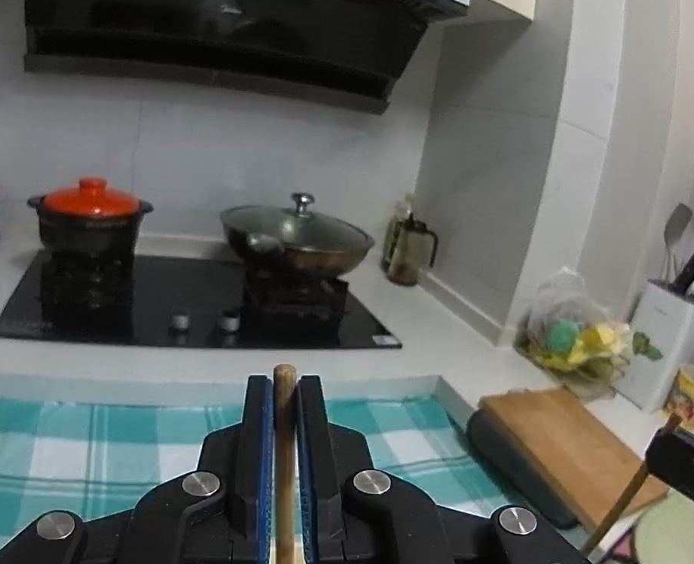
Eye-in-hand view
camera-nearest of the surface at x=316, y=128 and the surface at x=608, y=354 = the surface at x=608, y=354
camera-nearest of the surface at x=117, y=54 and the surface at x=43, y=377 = the surface at x=43, y=377
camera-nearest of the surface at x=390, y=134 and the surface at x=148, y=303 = the surface at x=148, y=303
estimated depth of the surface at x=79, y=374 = 58 centimetres
